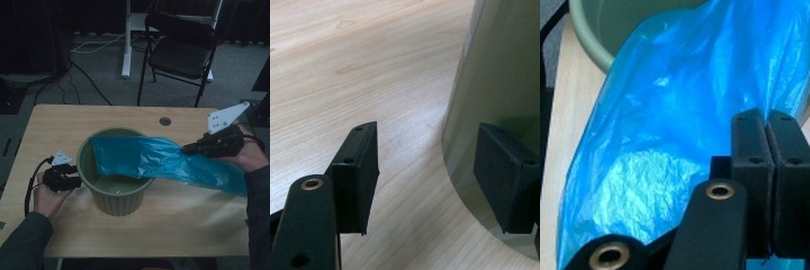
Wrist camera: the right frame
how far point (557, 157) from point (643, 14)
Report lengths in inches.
around 7.4in
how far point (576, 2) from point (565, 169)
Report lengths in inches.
around 8.3in
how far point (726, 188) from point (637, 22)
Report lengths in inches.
around 10.2in
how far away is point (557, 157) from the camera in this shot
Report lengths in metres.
around 0.398m
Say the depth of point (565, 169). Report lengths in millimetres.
around 390mm
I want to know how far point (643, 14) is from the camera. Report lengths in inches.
around 12.0in
